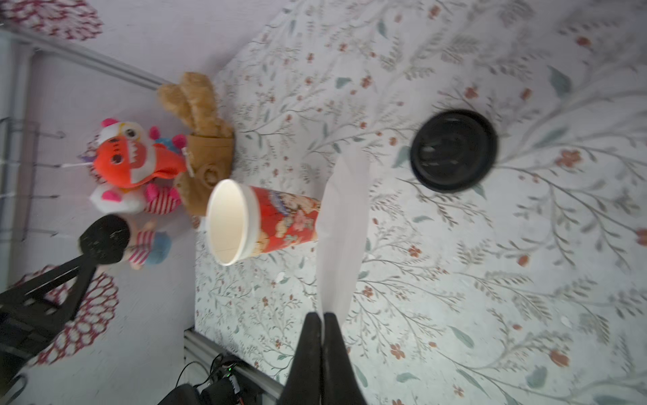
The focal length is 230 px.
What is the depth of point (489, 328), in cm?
23.6
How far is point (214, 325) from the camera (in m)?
0.610
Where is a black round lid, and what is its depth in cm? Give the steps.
Position in the image: (455, 142)
Edges: (453, 110), (453, 191)
Size in pixels = 191 - 110 = 81 px
Physical size ≈ 8.6 cm
Depth = focal length × physical size / size in pixels = 230 × 8.6 / 81 = 24.4 cm
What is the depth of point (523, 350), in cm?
21.9
